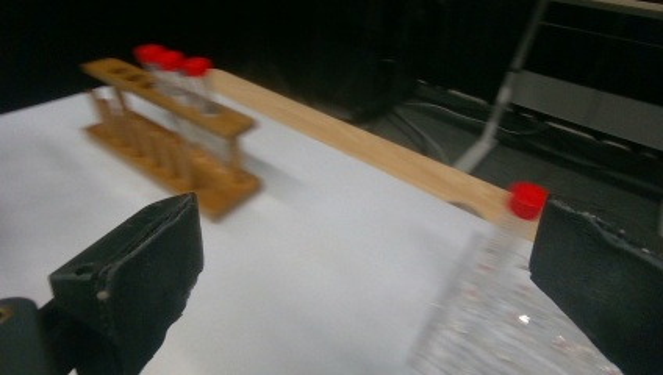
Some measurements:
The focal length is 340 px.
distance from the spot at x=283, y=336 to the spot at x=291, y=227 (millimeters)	109
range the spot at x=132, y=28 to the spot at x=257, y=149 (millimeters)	914
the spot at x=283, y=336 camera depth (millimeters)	247
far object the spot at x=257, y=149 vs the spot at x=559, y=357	spot at x=257, y=149
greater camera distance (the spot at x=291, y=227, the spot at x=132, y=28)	spot at x=132, y=28
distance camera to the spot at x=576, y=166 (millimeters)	1570
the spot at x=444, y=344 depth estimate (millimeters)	242
